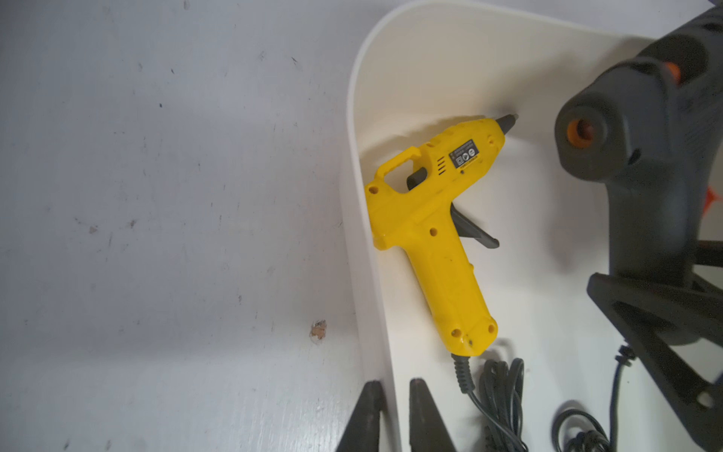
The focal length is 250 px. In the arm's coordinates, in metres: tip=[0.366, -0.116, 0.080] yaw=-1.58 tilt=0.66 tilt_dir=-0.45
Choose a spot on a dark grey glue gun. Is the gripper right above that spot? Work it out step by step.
Dark grey glue gun: pixel (641, 156)
Where the gripper would land: (370, 374)
Error right in the picture: about 0.106 m
Error up in the picture: about 0.081 m
Picture right, in the arm's axes = (cos(yaw), sin(yaw)) = (cos(-1.58), sin(-1.58)) = (-0.009, -1.000)
Picture up, in the arm's axes = (-sin(yaw), cos(yaw)) = (1.000, -0.009)
Move = error right * picture right + error up * picture up = 0.106 * (-0.009, -1.000) + 0.081 * (1.000, -0.009) = (0.080, -0.107) m
New position = tip + move = (0.366, -0.116) + (0.080, -0.107) = (0.446, -0.223) m
Length of the move = sqrt(0.080^2 + (-0.107)^2) = 0.134 m
Lined up (within 0.02 m)? 0.134 >= 0.02, so no
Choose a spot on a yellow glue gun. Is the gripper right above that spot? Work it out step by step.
Yellow glue gun: pixel (430, 234)
Where the gripper would land: (370, 374)
Error right in the picture: about 0.047 m
Error up in the picture: about 0.055 m
Picture right, in the arm's axes = (cos(yaw), sin(yaw)) = (cos(-1.58), sin(-1.58)) = (-0.009, -1.000)
Picture up, in the arm's axes = (-sin(yaw), cos(yaw)) = (1.000, -0.009)
Move = error right * picture right + error up * picture up = 0.047 * (-0.009, -1.000) + 0.055 * (1.000, -0.009) = (0.055, -0.047) m
New position = tip + move = (0.366, -0.116) + (0.055, -0.047) = (0.421, -0.163) m
Length of the move = sqrt(0.055^2 + (-0.047)^2) = 0.072 m
Lined up (within 0.02 m)? 0.072 >= 0.02, so no
